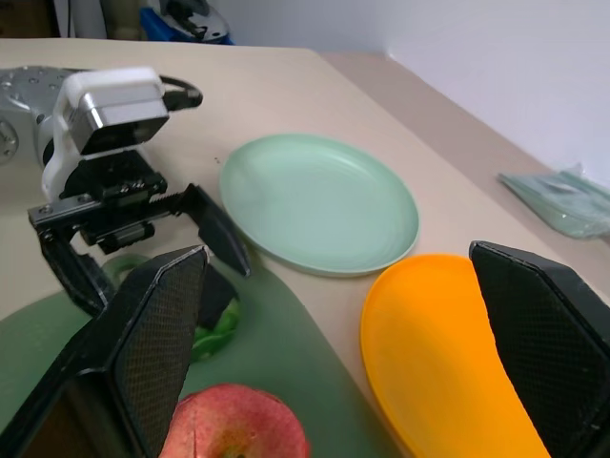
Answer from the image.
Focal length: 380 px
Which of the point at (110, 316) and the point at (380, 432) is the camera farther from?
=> the point at (380, 432)
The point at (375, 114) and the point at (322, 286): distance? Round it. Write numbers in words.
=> thirty-six centimetres
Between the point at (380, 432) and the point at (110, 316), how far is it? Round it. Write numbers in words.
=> twenty-two centimetres
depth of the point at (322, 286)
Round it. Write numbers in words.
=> thirty centimetres
